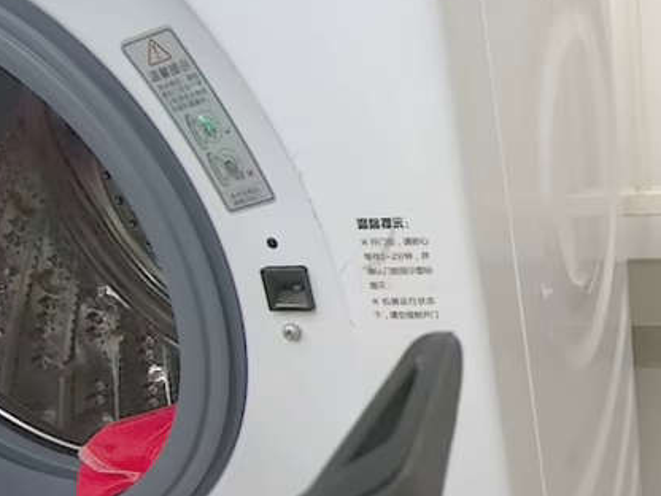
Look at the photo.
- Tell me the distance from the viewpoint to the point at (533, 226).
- 38.9cm
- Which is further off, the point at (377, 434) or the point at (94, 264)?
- the point at (94, 264)
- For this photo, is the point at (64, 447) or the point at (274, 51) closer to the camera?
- the point at (274, 51)
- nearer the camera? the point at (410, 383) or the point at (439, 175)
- the point at (410, 383)
